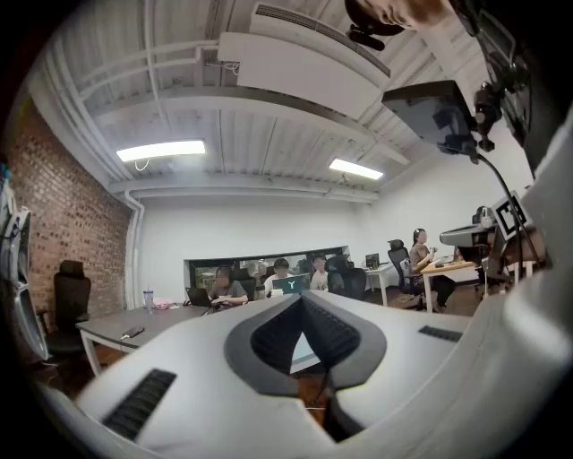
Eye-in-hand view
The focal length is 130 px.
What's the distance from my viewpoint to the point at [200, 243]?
2.071 meters
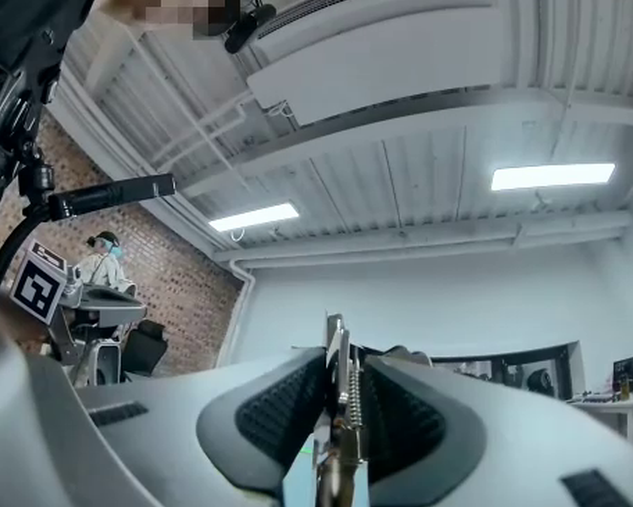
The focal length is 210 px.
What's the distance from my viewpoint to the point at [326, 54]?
0.894 meters
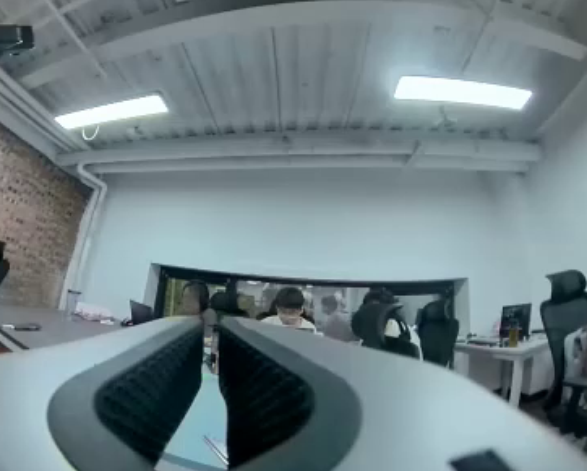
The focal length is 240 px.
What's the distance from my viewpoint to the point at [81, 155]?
1.925 meters
